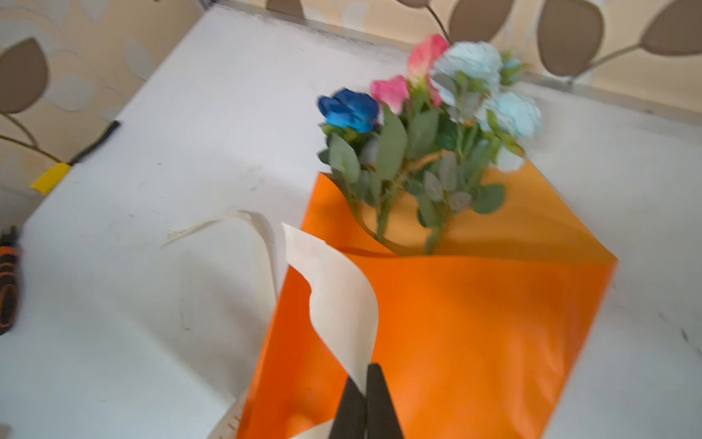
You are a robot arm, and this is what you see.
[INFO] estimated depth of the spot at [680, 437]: 19.8 centimetres.
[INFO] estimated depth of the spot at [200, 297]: 33.3 centimetres.
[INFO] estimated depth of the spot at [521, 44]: 34.4 centimetres.
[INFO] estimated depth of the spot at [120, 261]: 37.9 centimetres.
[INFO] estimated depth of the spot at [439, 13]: 36.9 centimetres.
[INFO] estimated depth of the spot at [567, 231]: 26.8 centimetres.
